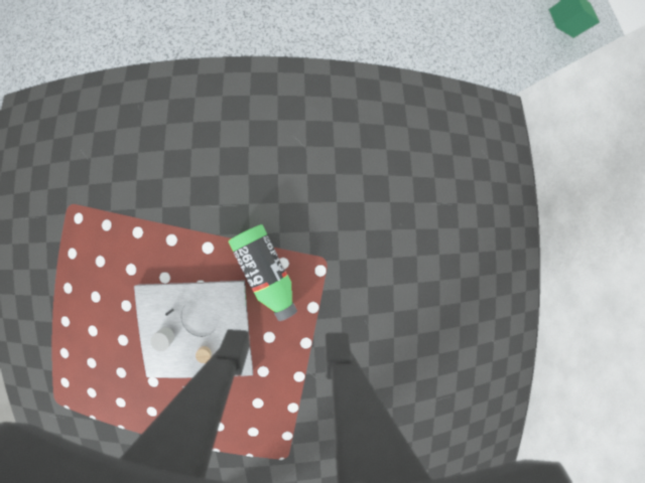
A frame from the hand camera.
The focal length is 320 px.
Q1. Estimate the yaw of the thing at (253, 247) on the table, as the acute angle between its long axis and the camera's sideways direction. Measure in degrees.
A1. 63

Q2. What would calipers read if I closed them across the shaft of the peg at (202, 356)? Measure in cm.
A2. 2.1

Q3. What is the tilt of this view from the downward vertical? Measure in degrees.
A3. 12

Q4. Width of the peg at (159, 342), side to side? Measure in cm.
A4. 2.6

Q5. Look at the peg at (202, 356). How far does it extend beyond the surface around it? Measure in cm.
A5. 1.5

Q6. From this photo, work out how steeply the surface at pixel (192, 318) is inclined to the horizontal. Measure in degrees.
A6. 0

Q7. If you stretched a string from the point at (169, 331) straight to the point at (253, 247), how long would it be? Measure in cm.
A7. 16.9

